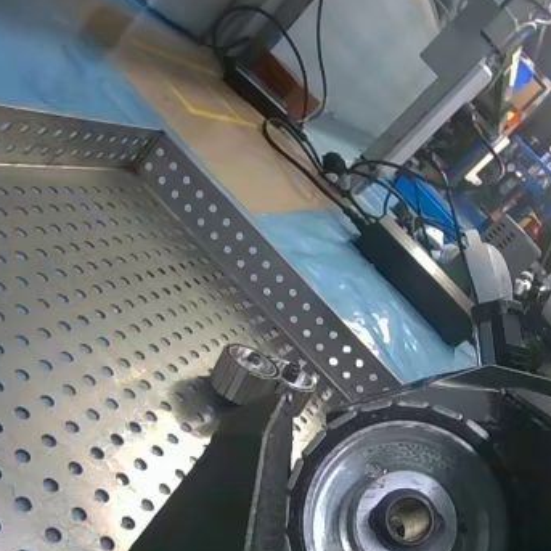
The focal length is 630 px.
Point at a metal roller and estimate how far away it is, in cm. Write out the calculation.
Position in the image: (246, 376)
Opposite edges: (233, 402), (258, 352)
Apparent size = √((258 - 233)² + (402 - 352)²) = 56 px
Real size ≈ 3.2 cm
Distance from the camera = focal length · real size / apparent size = 630 · 3.2 / 56 = 36.0 cm
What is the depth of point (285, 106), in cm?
105.3
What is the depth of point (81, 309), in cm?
30.9
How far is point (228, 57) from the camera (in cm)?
101.0
